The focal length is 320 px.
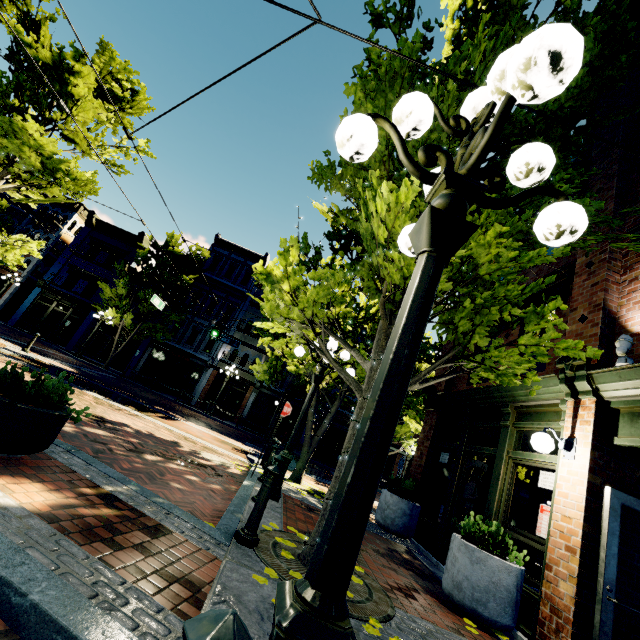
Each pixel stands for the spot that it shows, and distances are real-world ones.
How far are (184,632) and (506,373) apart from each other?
13.2ft

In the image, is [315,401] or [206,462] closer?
[206,462]

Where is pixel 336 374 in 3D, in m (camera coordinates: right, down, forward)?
(0.60, 1.98, 11.61)

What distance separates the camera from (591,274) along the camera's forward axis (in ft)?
18.9

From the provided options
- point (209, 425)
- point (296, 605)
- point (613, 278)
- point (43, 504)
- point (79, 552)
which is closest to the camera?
point (296, 605)

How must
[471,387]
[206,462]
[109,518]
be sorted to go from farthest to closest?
[471,387]
[206,462]
[109,518]

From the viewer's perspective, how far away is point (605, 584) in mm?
3809

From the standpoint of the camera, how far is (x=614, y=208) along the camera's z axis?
5.93 m

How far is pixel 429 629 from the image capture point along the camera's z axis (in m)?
3.58

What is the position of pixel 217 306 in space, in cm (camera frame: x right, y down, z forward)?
(-913, -120, 2850)

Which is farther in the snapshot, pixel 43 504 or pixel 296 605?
pixel 43 504

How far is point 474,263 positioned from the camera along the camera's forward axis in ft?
14.5

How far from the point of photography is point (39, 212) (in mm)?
28922

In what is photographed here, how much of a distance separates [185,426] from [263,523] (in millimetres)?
8818

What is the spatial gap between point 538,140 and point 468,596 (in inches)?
283

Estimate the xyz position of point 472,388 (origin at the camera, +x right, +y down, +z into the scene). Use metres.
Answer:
(3.69, 1.66, 7.74)

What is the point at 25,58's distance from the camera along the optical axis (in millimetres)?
9078

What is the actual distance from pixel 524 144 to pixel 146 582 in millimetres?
4002

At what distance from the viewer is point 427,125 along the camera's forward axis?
6.25 ft

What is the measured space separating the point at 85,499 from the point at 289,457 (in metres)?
3.88

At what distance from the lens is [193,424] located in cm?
1405

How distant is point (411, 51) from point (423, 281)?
14.6 feet

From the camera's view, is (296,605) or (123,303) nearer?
(296,605)
